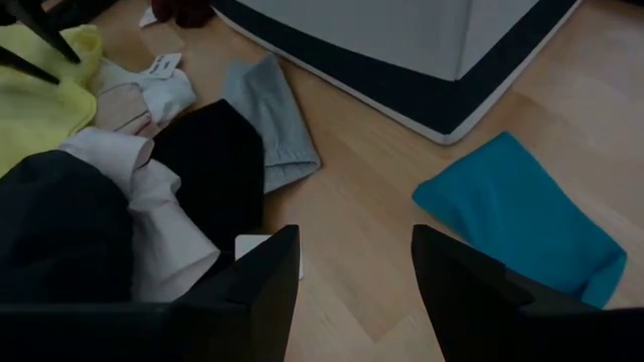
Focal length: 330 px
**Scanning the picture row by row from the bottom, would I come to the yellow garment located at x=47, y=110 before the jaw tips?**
No

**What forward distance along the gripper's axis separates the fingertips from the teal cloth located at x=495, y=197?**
10 cm

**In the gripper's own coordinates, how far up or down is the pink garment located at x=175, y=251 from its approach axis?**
7 cm down

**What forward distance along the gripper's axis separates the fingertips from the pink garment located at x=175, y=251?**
10 cm

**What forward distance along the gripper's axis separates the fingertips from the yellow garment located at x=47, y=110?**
25 cm

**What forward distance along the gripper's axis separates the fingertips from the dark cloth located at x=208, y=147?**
17 cm

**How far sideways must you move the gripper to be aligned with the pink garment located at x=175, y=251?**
12 cm left

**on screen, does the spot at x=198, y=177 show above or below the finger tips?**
Above

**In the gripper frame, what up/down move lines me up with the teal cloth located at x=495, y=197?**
3 cm down

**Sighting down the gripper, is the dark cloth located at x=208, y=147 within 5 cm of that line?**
No

